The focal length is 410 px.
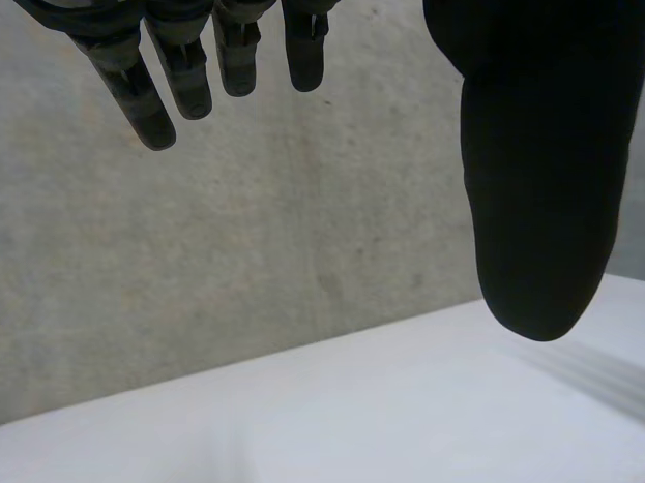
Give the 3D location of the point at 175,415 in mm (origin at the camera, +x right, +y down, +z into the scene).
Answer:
(-210, 249, 574)

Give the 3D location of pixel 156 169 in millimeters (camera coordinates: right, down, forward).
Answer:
(-264, -116, 646)

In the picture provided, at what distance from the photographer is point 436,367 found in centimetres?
60.0

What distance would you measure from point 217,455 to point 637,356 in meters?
0.577

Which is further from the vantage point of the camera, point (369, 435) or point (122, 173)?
point (122, 173)

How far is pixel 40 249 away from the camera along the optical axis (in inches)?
24.09

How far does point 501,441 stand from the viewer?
43.1cm

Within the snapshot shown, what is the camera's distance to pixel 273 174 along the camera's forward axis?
2.302 ft

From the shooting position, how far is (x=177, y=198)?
660 mm

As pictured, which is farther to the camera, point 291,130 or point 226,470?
point 291,130

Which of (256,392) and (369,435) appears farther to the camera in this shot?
(256,392)

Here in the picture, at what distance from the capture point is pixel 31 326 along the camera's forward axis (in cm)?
61.9

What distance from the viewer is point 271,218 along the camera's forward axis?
709mm

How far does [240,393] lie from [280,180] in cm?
35.3

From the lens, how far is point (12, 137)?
587 millimetres

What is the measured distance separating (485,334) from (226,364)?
1.474ft

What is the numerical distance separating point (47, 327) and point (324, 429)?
46.2 cm

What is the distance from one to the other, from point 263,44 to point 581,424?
0.691 metres

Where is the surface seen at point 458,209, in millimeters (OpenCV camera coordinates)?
(272, -64, 816)

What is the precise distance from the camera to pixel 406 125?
0.764 metres

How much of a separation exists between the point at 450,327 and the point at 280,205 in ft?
1.235
